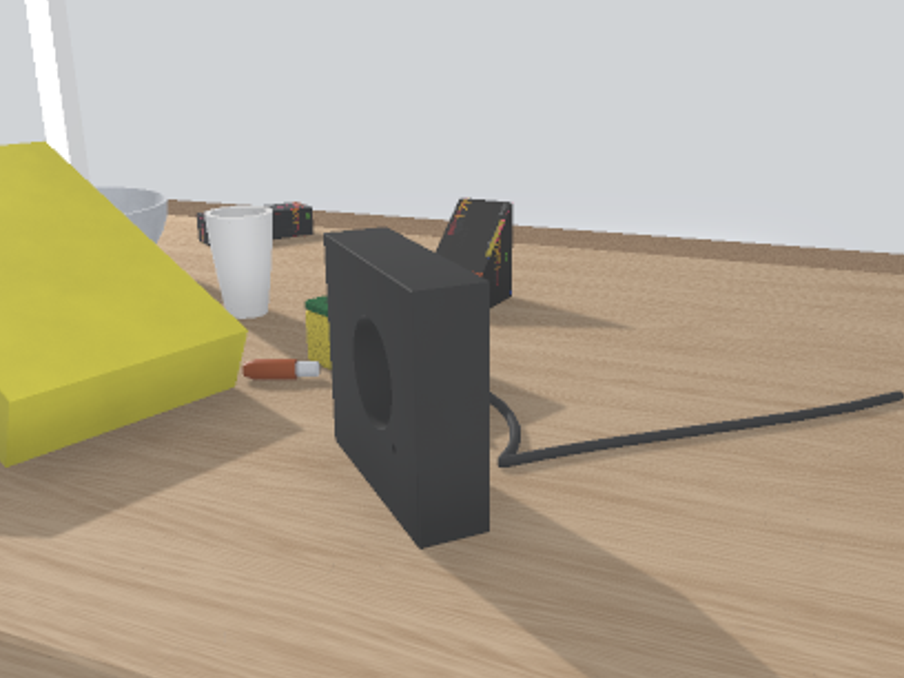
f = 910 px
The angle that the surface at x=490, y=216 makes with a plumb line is 48 degrees.
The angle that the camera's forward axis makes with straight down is 71 degrees.
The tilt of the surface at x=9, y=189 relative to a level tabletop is 24 degrees.
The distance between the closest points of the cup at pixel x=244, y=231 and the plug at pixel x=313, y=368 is 121mm.
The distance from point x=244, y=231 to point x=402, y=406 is 324mm.
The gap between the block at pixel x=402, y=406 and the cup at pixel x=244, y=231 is 223mm.
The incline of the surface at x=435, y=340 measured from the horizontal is 90 degrees.
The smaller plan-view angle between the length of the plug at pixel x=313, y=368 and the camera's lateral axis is 0 degrees.
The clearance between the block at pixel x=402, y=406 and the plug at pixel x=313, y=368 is 85mm.
